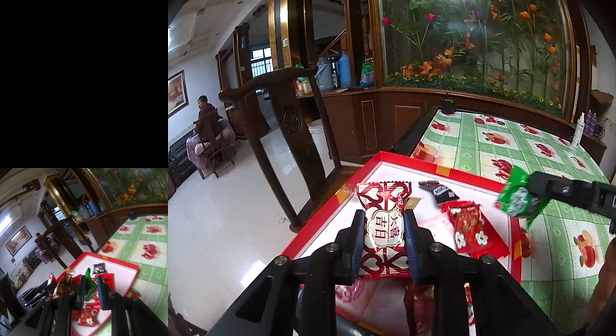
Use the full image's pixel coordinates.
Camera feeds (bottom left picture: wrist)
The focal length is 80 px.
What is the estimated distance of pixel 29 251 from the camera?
12.990 feet

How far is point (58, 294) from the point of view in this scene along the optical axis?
189 millimetres

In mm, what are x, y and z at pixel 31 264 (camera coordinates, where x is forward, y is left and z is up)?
(3626, 2893, -643)

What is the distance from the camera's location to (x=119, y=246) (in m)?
0.350

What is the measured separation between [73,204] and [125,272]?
2276 millimetres

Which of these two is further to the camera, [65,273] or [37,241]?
[37,241]

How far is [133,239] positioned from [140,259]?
0.467 ft

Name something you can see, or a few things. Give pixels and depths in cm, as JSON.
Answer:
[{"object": "green packet", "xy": [90, 286], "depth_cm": 11.0}]

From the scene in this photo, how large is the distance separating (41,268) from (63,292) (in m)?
3.589

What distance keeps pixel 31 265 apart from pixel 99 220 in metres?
4.095

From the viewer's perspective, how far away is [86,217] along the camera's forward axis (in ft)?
5.523

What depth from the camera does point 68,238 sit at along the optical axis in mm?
739

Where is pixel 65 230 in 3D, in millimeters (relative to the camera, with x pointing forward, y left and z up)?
(728, 179, 202)

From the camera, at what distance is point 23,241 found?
3.781 metres

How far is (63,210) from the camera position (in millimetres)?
2061

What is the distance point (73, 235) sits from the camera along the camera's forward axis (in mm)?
3970

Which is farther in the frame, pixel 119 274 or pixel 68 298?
pixel 119 274

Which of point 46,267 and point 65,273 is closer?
point 65,273
